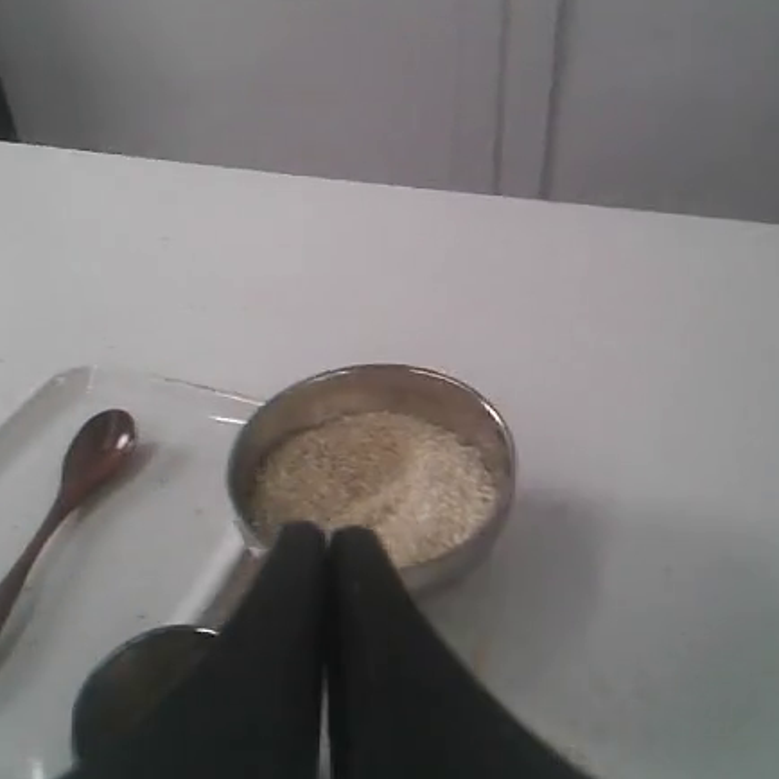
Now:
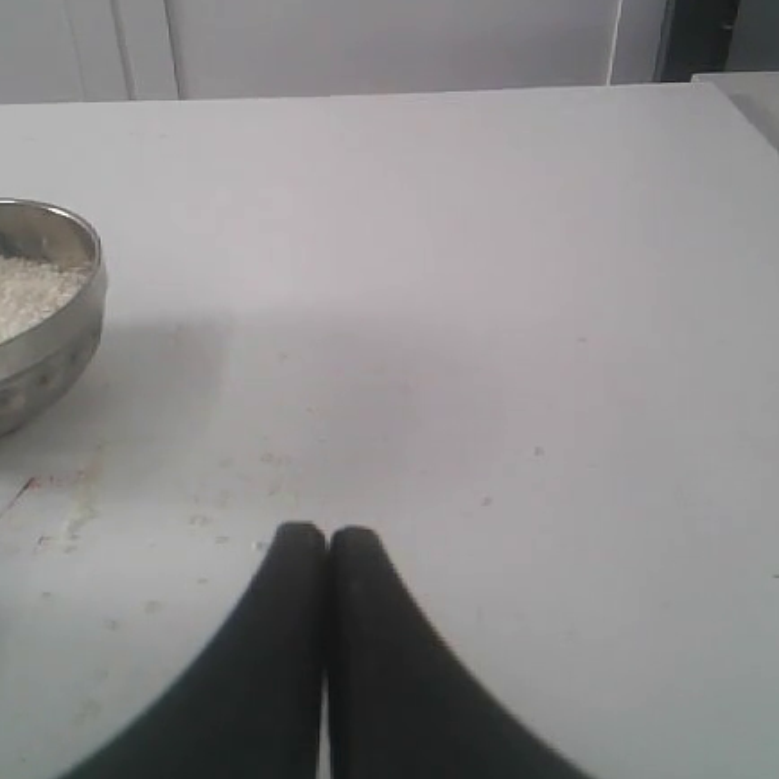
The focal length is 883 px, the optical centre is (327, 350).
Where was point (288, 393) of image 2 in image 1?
[668, 611]
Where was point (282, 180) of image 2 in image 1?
[672, 317]
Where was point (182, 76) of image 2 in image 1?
[559, 128]
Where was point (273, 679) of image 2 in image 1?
on the gripper
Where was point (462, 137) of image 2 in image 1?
out of view
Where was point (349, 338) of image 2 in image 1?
[738, 554]
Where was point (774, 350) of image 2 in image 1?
out of view
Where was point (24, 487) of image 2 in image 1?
hidden
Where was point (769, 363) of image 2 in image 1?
out of view
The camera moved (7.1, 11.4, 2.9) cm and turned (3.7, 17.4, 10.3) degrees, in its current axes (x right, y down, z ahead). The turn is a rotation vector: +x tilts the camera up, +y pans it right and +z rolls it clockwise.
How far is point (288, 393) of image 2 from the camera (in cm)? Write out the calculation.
Match in image 1: (668, 611)
Lens distortion: small
Without the rotation = (668, 611) rotated by (-3.7, -17.4, -10.3) degrees = (432, 614)
Disparity in y = 614 - 393 = 221 px
Pixels from centre = 614 - 350 = 264 px
Depth = (focal length * move down - pixels from centre * move ahead) / disparity = (883 * 11.4 - 264 * 2.9) / 221 = (10066.2 - 765.6) / 221 = 9300.6 / 221 = 42.1 cm
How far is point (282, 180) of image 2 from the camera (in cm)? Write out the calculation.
Match in image 1: (672, 317)
Lens distortion: small
Without the rotation = (672, 317) rotated by (-3.7, -17.4, -10.3) degrees = (383, 341)
Disparity in y = 341 - 180 = 161 px
Pixels from centre = 341 - 350 = -9 px
Depth = (focal length * move down - pixels from centre * move ahead) / disparity = (883 * 11.4 - (-9) * 2.9) / 161 = (10066.2 - (-26.1)) / 161 = 10092.3 / 161 = 62.7 cm
